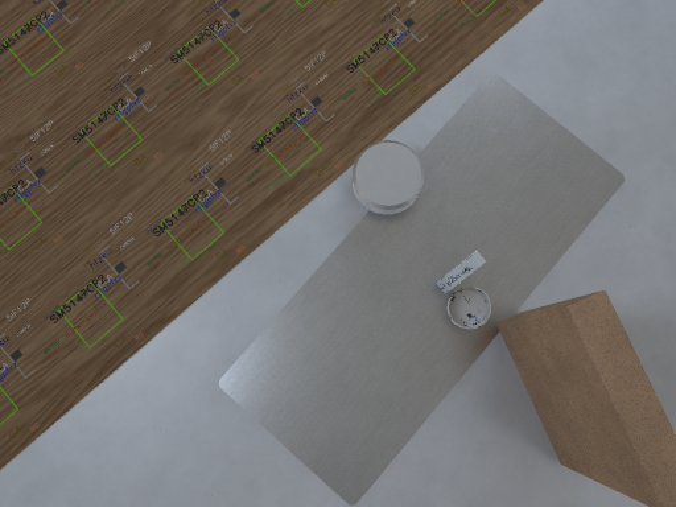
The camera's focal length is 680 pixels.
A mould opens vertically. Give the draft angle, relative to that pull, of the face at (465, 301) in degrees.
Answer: 90
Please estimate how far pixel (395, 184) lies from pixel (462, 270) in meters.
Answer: 0.131
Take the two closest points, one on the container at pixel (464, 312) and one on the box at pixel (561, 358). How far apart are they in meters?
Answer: 0.014
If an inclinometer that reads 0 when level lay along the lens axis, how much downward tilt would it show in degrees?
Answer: 81
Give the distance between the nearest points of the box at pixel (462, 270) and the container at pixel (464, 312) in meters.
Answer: 0.005
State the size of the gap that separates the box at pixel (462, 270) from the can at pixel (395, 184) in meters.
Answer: 0.091
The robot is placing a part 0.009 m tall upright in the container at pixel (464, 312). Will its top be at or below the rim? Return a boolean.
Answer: True
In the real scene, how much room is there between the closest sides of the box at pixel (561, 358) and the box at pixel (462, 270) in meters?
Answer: 0.064
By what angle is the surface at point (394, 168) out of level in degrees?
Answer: 0
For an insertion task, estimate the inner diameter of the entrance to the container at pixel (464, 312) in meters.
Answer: 0.048
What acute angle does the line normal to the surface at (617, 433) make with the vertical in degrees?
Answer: 90
